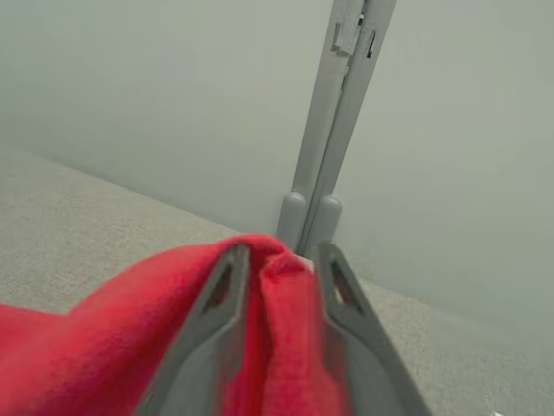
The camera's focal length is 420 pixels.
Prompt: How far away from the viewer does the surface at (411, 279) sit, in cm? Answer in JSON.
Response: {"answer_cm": 70.7}

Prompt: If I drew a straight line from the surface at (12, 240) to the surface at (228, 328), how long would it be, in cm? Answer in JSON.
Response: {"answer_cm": 31.0}

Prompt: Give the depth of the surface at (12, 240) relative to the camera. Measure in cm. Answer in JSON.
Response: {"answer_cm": 31.5}

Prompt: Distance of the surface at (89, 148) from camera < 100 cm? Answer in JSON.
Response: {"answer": true}

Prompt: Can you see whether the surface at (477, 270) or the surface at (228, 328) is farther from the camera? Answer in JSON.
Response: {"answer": "surface at (477, 270)"}

